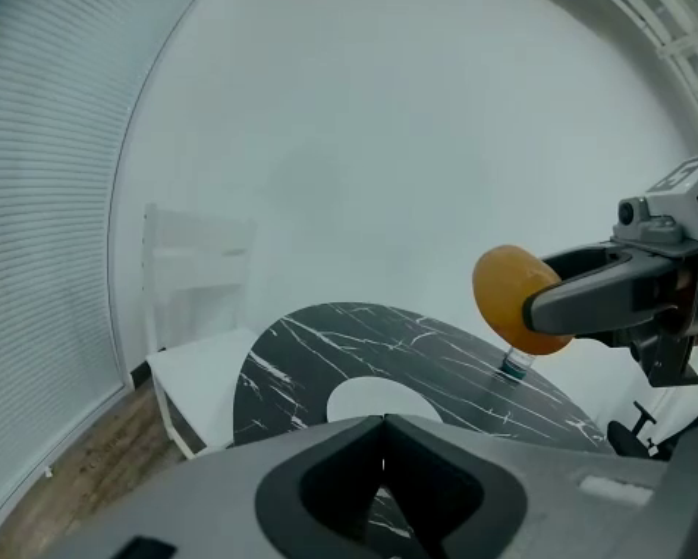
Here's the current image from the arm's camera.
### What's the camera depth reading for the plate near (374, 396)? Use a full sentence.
From the viewpoint of this photo, the plate near (374, 396) is 27.4cm away.

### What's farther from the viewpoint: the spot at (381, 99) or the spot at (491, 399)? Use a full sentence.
Given the spot at (381, 99) and the spot at (491, 399), the farther one from the lens is the spot at (381, 99).

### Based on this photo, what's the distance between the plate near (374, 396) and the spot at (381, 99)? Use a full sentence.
The estimated distance from the spot at (381, 99) to the plate near (374, 396) is 91.9cm.

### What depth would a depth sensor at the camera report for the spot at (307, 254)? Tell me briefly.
Measured from the camera, the spot at (307, 254) is 82.3cm away.

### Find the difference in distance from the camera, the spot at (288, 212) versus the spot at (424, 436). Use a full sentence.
From the viewpoint, the spot at (288, 212) is farther than the spot at (424, 436) by approximately 72.7cm.

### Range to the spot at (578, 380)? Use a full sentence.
From where the picture was taken, the spot at (578, 380) is about 64.3cm away.

